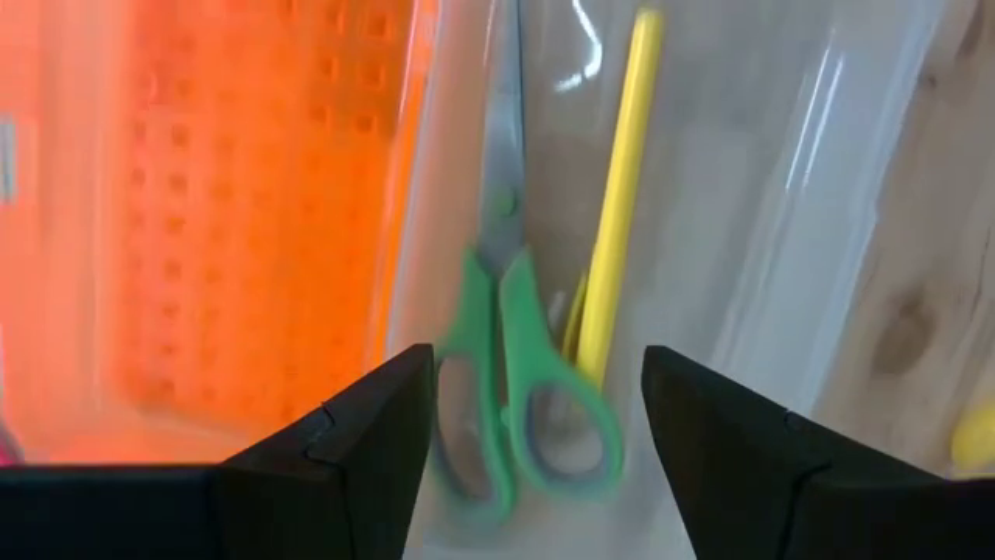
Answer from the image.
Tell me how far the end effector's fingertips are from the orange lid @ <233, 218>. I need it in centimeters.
14.4cm
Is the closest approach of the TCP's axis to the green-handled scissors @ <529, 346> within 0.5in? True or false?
false
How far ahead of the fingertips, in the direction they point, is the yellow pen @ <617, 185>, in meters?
0.074m
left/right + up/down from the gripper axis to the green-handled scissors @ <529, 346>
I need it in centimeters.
0.1cm to the left, 2.4cm down
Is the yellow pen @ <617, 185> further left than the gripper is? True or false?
false
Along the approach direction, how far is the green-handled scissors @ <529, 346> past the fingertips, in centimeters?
6.0cm
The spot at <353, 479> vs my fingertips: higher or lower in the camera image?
lower
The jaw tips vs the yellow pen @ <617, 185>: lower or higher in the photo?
lower
